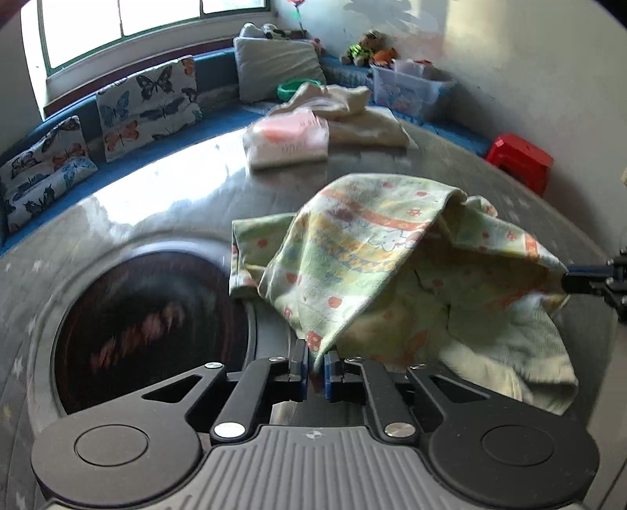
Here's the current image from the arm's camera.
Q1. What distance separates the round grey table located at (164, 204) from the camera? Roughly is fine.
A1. 36 centimetres

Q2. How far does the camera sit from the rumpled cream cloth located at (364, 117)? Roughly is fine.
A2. 49 centimetres

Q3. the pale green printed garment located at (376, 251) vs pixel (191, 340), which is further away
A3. pixel (191, 340)

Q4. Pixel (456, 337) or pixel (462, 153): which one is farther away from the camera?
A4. pixel (462, 153)

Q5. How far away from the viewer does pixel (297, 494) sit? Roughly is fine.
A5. 4 centimetres

